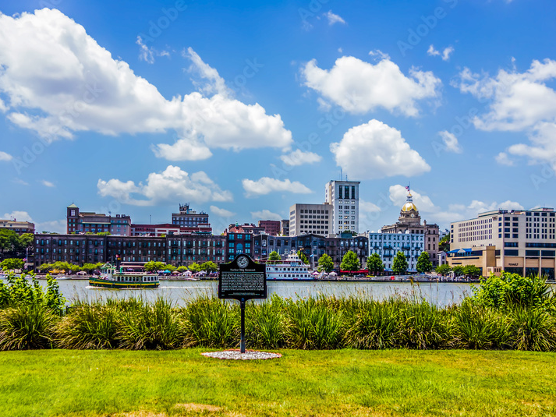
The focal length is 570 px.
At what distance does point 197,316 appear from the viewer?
16301 mm

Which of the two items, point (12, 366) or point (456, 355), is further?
point (456, 355)

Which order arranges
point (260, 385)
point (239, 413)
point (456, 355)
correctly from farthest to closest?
point (456, 355)
point (260, 385)
point (239, 413)

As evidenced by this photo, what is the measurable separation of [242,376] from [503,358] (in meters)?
6.82

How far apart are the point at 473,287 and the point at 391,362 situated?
906cm

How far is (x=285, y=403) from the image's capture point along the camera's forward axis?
9.51 m

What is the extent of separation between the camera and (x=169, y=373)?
11568mm

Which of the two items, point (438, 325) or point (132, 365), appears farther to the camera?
point (438, 325)

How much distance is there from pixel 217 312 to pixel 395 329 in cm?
511

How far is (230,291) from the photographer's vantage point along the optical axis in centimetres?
1502

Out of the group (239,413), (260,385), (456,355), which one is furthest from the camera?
(456,355)

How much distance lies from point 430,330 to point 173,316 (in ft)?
23.6

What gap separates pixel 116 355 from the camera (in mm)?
13678

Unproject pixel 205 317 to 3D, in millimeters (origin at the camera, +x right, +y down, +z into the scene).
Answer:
(-2087, 3140, 16183)

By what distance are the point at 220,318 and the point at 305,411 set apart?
740cm

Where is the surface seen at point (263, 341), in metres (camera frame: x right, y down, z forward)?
(-0.39, 3.64, 15.49)

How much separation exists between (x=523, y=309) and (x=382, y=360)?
698 cm

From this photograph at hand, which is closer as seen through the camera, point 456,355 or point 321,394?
point 321,394

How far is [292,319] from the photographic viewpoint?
1623 centimetres

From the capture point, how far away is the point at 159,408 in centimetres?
909

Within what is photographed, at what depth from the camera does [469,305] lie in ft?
59.9

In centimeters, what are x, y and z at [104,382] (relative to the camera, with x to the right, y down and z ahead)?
(-331, 333, 1072)

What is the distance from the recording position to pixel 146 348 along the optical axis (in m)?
15.0
